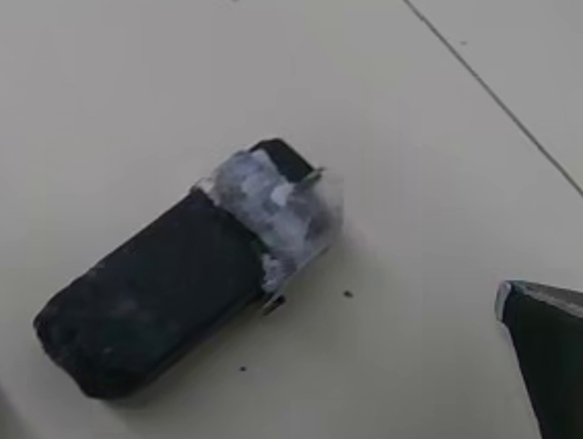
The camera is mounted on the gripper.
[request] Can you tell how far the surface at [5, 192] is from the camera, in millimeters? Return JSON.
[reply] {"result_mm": 112}
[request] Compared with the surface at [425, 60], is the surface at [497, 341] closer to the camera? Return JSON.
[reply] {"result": true}
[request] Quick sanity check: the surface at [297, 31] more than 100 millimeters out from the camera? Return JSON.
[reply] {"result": true}
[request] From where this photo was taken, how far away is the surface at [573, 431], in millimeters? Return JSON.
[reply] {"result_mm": 90}
